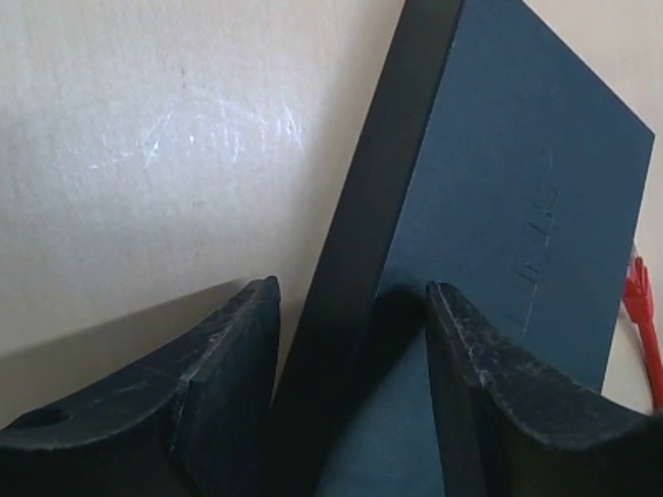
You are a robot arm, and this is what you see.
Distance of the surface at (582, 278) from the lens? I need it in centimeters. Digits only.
18.5
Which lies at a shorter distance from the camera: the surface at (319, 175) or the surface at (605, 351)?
surface at (319, 175)
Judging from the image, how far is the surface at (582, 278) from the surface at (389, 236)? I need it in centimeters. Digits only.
7.4
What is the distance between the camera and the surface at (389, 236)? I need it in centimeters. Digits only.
14.4
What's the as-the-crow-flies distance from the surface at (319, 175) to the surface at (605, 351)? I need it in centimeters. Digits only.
10.5
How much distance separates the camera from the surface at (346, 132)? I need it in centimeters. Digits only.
16.5
